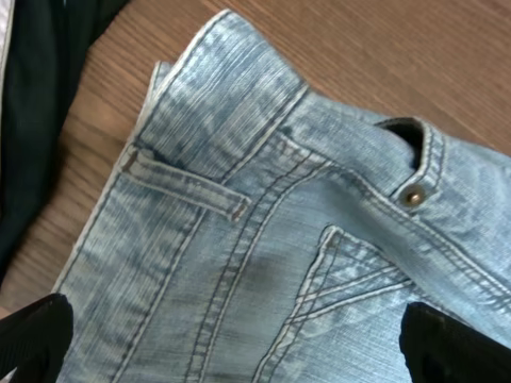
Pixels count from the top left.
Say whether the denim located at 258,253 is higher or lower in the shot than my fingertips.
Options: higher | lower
higher
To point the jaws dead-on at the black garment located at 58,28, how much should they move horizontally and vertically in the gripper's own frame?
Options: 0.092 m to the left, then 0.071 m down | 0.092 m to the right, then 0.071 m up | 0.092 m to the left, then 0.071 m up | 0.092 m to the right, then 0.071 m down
0.092 m to the left, then 0.071 m up
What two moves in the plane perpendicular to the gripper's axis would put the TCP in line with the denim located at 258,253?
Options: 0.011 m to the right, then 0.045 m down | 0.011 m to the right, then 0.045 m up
0.011 m to the right, then 0.045 m down
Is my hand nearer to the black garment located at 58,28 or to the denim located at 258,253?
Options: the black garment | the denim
the denim
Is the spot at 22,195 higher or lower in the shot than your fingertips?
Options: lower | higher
higher
